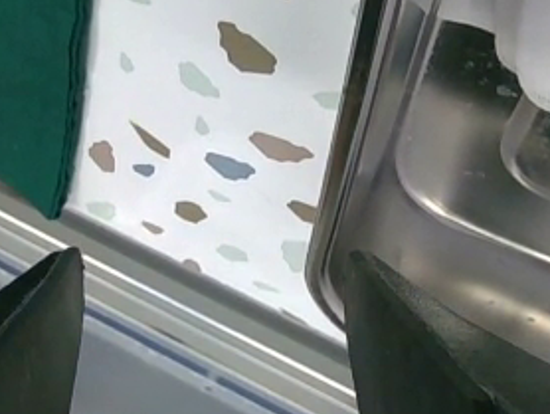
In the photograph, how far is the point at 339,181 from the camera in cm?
16.3

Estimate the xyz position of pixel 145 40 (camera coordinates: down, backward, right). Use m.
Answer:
(-0.050, -0.229, -0.039)

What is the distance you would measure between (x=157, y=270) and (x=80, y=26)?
0.150 metres

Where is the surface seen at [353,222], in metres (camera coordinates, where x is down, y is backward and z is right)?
(0.004, -0.189, 0.018)

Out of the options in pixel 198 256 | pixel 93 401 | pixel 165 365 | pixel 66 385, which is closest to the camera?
pixel 66 385

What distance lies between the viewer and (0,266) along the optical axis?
0.438 m

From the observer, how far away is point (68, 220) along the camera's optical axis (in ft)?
1.169

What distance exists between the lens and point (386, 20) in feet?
0.412

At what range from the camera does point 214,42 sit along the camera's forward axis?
0.712 feet

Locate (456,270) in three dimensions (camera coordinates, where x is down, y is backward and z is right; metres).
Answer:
(0.019, -0.238, 0.054)

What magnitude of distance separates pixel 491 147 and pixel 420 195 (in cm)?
3.1

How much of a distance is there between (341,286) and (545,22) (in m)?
0.085

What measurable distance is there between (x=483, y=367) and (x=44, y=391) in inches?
2.47

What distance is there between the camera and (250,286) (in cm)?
32.3

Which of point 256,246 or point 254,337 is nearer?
point 256,246

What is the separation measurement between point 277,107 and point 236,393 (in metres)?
0.233

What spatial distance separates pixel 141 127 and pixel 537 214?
0.132m

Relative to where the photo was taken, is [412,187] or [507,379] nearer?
[507,379]

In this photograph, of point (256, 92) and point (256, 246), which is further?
point (256, 246)

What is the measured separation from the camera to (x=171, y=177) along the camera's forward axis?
284mm

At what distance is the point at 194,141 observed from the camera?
26.0 centimetres

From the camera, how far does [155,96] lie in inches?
9.82

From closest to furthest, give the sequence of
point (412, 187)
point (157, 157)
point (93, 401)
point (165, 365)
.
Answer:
point (412, 187), point (157, 157), point (165, 365), point (93, 401)
